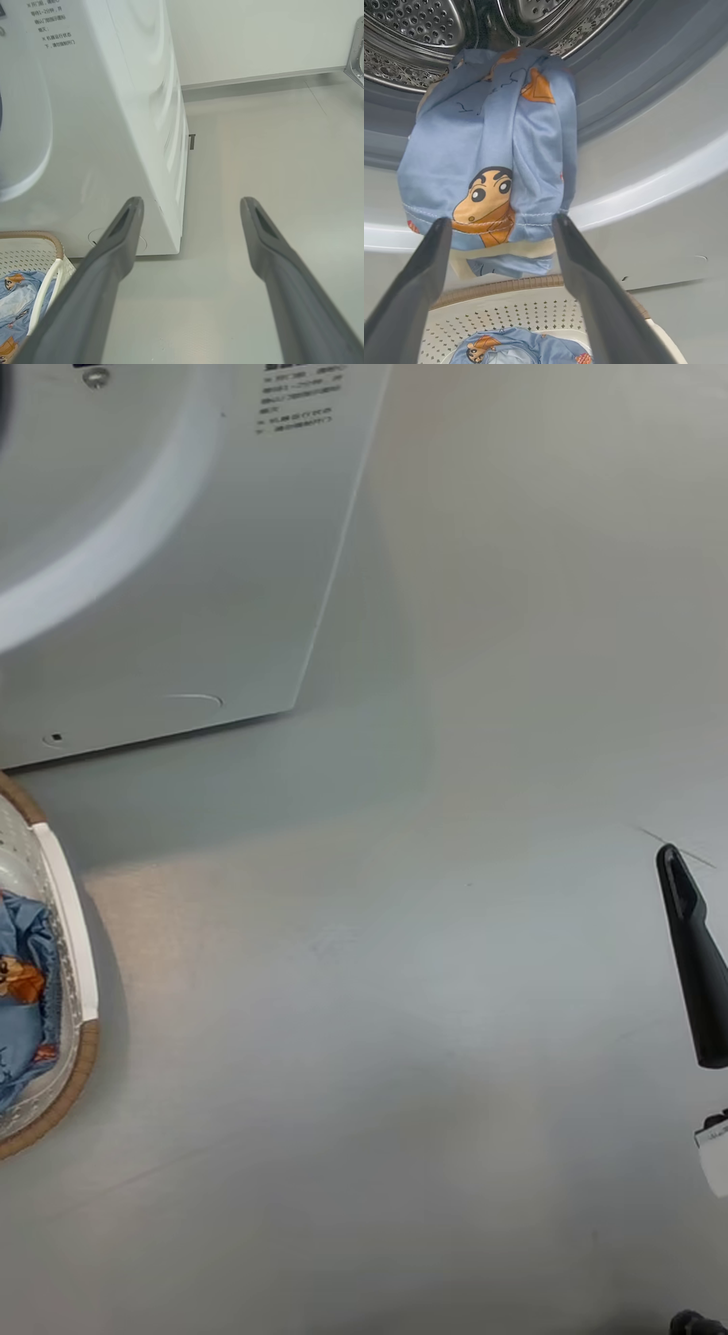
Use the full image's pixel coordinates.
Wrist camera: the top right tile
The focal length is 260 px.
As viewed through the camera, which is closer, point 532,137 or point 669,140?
point 532,137

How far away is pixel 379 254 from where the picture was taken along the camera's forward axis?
19.5cm

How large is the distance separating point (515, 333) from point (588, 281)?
33.3cm

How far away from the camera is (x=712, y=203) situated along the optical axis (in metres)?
0.235

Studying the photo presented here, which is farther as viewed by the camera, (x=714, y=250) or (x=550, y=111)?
(x=714, y=250)

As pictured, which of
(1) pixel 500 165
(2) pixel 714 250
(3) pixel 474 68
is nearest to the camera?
(1) pixel 500 165

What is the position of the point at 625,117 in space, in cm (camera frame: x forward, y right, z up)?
(16.7, 4.7, 3.9)

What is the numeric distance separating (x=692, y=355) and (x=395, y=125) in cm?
45.0

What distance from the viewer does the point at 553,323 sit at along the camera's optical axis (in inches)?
14.31

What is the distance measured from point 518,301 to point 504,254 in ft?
0.561

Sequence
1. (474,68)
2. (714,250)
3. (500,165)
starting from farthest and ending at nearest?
(714,250), (474,68), (500,165)

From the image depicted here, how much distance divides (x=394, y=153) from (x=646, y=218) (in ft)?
0.651

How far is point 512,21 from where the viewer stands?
389 mm

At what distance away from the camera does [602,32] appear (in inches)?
7.37

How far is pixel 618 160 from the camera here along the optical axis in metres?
0.202

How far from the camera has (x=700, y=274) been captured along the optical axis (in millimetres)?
417

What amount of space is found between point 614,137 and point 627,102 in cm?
3.1

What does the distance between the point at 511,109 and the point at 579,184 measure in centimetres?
9.1

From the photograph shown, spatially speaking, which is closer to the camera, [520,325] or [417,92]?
[417,92]

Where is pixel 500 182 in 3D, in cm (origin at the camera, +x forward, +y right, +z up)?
(14.1, -2.5, -0.1)

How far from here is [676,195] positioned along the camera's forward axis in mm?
213

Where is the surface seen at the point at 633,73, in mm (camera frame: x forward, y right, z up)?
(146, 45, 57)

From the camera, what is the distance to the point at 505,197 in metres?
0.142
